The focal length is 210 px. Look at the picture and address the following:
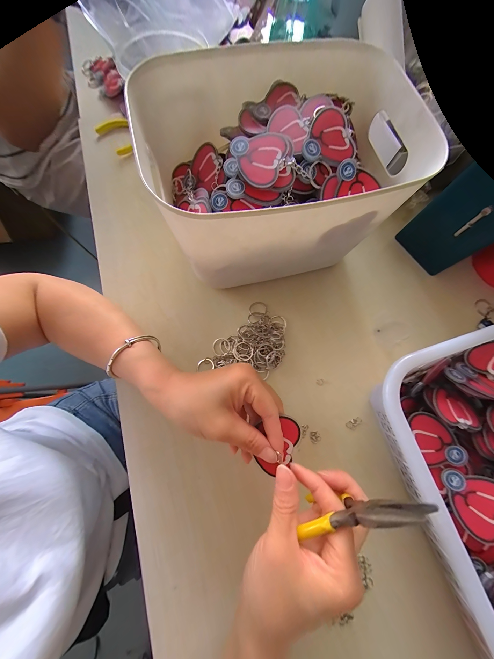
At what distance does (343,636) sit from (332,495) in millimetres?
189

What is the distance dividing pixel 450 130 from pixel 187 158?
35.3 cm

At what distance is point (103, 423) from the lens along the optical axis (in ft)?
1.279

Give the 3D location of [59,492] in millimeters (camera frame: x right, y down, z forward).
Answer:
(-179, 156, 199)

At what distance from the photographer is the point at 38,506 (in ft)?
0.598

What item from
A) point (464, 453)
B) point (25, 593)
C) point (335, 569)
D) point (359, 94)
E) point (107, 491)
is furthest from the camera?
point (107, 491)

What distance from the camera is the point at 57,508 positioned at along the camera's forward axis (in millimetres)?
193

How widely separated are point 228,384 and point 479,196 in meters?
0.355

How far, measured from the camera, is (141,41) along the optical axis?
235 millimetres

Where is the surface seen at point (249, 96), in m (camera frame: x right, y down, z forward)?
(0.002, -0.248, 0.221)

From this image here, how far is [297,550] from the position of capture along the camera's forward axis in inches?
5.55

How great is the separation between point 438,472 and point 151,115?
0.445 m

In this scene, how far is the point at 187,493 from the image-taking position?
23.0 cm

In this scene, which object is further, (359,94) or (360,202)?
(359,94)

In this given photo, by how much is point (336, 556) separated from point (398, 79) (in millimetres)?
398

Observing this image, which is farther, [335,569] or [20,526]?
[20,526]

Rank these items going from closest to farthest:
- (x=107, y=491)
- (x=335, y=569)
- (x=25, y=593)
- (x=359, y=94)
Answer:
1. (x=335, y=569)
2. (x=25, y=593)
3. (x=359, y=94)
4. (x=107, y=491)

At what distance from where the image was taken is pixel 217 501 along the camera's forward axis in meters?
0.224

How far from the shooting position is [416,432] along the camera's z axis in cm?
21.3

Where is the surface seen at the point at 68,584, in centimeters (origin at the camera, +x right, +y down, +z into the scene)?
(-15.2, 21.6, 17.7)

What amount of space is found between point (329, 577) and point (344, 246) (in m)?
0.286

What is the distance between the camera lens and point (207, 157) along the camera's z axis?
0.222 m

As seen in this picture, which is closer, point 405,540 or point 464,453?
point 464,453
